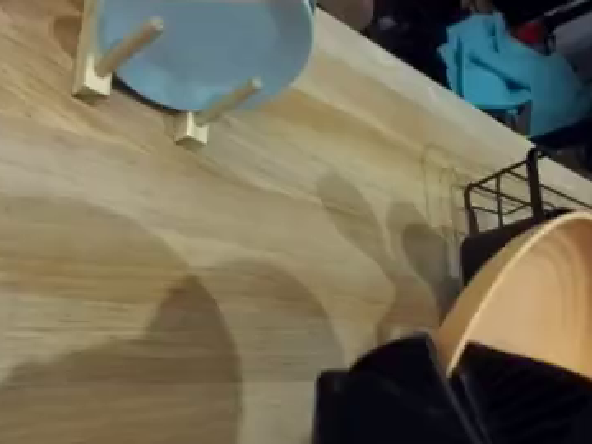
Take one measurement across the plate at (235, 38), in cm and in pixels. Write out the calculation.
Actual size ≈ 9.4 cm
Edge pixels: (138, 53), (309, 53)
Size in pixels = 309 - 138 = 171 px
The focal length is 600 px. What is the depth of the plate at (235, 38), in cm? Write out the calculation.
Depth = focal length × actual size / size in pixels = 600 × 9.4 / 171 = 33.0 cm
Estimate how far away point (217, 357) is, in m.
0.377
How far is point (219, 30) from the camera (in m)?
0.313
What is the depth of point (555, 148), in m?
1.793
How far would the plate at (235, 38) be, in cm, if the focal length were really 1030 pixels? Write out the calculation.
Depth = focal length × actual size / size in pixels = 1030 × 9.4 / 171 = 56.6 cm
